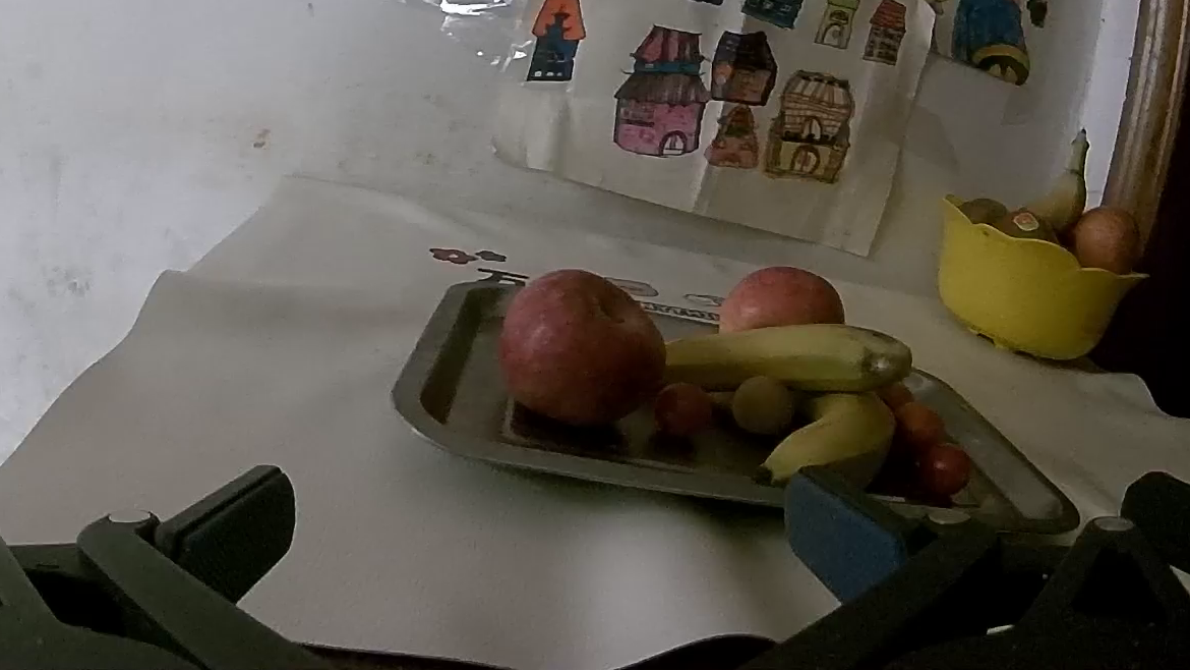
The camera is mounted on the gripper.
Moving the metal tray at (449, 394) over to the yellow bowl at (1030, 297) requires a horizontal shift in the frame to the right.
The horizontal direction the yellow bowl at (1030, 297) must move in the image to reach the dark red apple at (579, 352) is left.
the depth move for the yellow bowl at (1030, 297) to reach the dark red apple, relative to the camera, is closer
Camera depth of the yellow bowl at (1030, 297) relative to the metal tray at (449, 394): farther.
